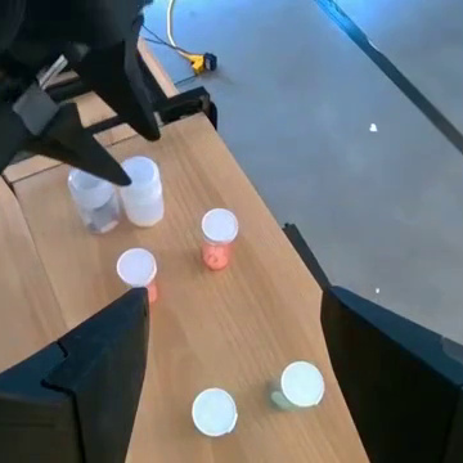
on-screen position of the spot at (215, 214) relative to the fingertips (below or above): above
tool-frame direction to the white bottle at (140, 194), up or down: down
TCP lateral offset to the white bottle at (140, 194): left 6cm
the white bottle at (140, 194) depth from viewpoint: 33cm
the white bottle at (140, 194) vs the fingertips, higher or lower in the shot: higher
